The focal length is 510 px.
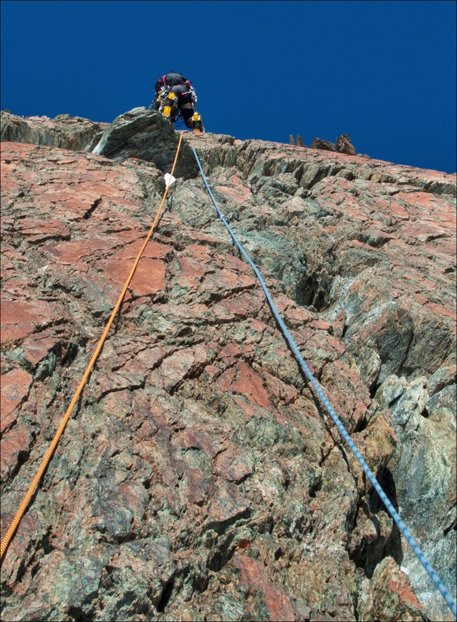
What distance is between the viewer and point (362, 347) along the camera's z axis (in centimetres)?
816

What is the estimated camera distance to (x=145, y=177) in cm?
991

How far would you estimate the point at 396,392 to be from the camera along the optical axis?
24.6ft

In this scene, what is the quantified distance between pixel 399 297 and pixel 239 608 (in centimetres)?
641

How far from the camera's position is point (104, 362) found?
5324 mm

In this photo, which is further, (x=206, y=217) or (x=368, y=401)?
(x=206, y=217)

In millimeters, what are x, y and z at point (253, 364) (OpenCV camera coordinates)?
(304, 656, 6223)

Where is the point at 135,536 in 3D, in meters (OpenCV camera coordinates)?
(-0.73, 1.76, 3.98)

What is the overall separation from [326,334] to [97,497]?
444 centimetres

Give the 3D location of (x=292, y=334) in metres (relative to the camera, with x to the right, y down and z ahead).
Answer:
(0.89, 0.33, 7.08)

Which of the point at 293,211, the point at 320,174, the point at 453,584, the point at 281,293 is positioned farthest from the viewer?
the point at 320,174

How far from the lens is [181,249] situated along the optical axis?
25.3ft

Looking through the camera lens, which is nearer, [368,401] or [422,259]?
[368,401]

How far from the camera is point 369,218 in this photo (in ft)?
39.7

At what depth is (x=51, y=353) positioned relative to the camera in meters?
5.08

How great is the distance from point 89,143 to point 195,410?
9.61 meters

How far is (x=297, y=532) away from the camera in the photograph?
15.3 ft

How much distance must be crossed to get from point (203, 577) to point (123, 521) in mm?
767

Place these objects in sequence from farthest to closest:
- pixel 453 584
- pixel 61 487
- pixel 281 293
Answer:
pixel 281 293, pixel 453 584, pixel 61 487

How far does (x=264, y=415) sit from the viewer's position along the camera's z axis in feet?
18.0

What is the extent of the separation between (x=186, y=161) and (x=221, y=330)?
21.3 ft

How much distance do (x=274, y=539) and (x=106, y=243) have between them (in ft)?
14.7

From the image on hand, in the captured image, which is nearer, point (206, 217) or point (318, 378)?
point (318, 378)
